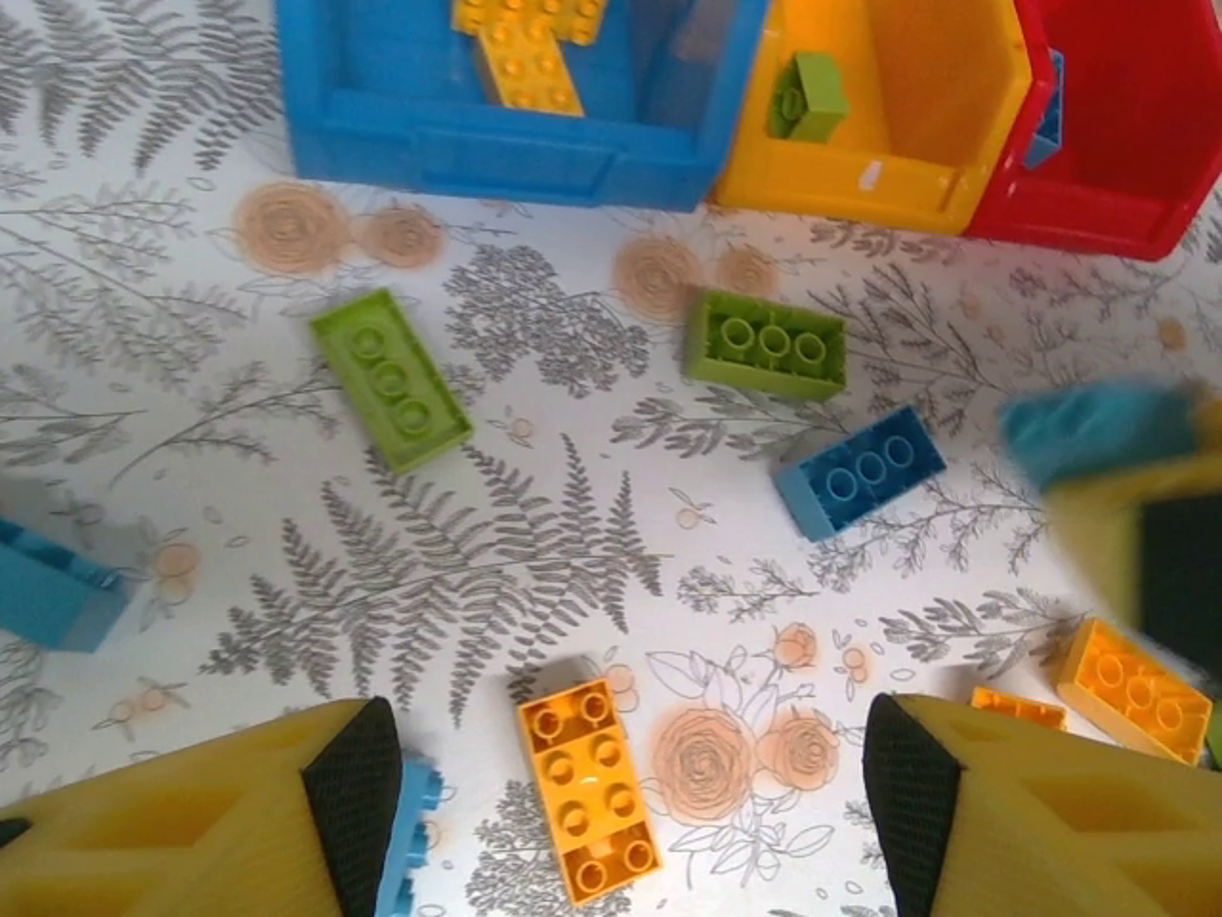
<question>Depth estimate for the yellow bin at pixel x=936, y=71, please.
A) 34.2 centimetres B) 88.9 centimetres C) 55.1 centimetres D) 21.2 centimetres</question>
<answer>A</answer>
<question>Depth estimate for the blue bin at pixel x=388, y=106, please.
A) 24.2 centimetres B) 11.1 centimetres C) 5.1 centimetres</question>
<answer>A</answer>
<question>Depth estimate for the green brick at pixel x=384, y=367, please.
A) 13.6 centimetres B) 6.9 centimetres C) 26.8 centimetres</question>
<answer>C</answer>
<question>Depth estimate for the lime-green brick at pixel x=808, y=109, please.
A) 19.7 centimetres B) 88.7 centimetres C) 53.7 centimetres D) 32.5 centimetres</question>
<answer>D</answer>
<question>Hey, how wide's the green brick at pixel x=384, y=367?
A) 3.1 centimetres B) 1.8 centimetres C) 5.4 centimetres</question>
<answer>A</answer>
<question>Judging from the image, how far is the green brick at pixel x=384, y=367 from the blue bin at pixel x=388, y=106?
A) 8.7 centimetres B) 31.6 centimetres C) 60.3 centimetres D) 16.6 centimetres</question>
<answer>A</answer>
